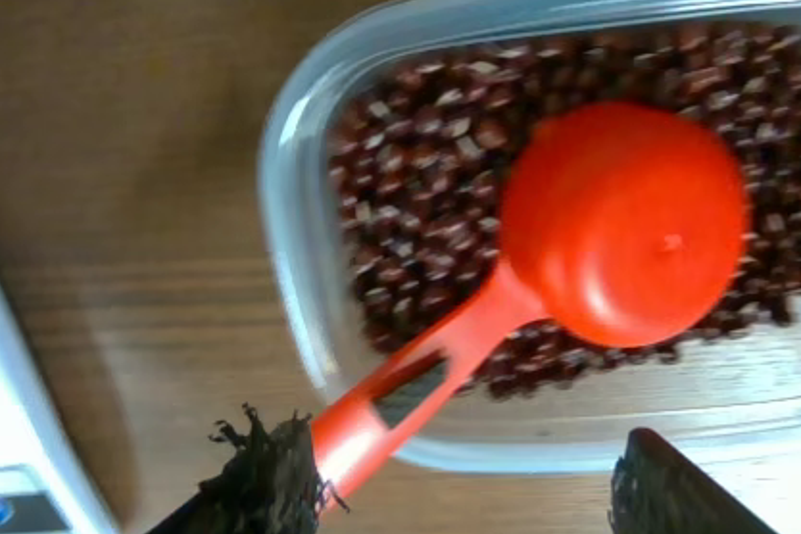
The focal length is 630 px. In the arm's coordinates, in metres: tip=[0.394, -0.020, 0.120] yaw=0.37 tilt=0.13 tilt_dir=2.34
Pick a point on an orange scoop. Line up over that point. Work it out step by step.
Orange scoop: pixel (623, 202)
Where the gripper would land: (488, 294)
Offset right in the picture ≈ 0.029 m
Offset up in the picture ≈ 0.026 m
Picture right, in the arm's axes = (cos(yaw), sin(yaw)) = (cos(0.37), sin(0.37)) = (0.932, 0.362)
Picture up, in the arm's axes = (-sin(yaw), cos(yaw)) = (-0.362, 0.932)
Move = offset right × picture right + offset up × picture up = 0.029 × (0.932, 0.362) + 0.026 × (-0.362, 0.932) = (0.018, 0.035) m
Goal = tip + move = (0.394, -0.020) + (0.018, 0.035) = (0.412, 0.015) m
Distance to move = √(0.018² + 0.035²) = 0.039 m
Lined up already (within 0.02 m)? 0.039 ≥ 0.02, so no
